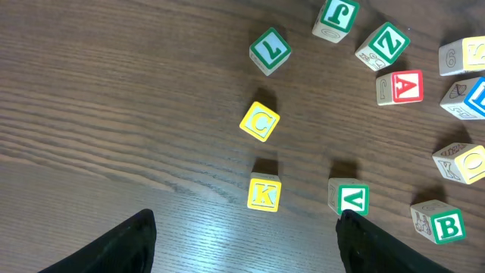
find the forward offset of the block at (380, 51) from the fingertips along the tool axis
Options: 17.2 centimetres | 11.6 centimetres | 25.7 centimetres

17.2 centimetres

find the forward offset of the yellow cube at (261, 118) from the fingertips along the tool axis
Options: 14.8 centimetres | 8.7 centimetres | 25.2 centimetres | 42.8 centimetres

14.8 centimetres

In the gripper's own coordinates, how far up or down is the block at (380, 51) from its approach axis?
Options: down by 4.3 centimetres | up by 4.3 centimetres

up by 4.3 centimetres

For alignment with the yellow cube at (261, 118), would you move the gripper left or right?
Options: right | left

right

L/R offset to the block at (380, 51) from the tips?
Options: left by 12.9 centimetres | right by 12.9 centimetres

right by 12.9 centimetres

